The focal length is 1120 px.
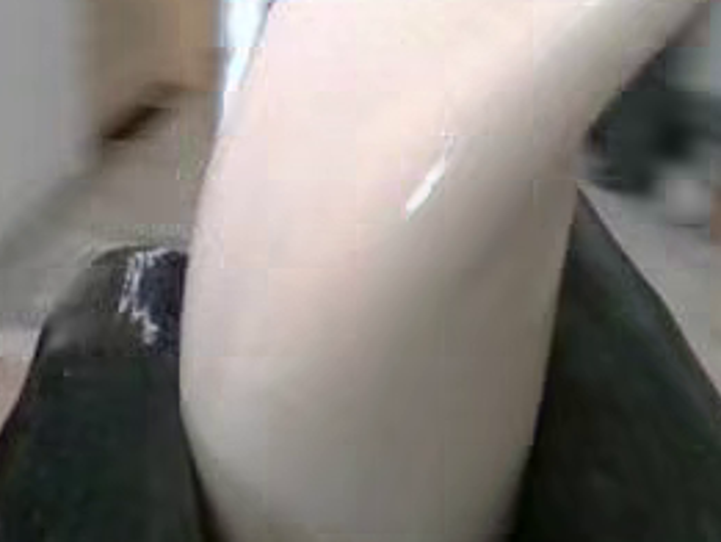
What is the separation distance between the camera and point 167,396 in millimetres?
66

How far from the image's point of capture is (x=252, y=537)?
64 millimetres

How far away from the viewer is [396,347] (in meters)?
0.057

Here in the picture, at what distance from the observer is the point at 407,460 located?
6.1 centimetres

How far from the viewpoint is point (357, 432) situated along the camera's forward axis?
0.194ft

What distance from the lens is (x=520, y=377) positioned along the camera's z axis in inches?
2.43

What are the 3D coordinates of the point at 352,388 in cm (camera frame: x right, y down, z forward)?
(0.0, 0.6, 5.8)

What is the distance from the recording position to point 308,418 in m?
0.059

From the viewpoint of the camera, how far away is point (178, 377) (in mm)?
66

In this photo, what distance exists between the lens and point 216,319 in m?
0.060
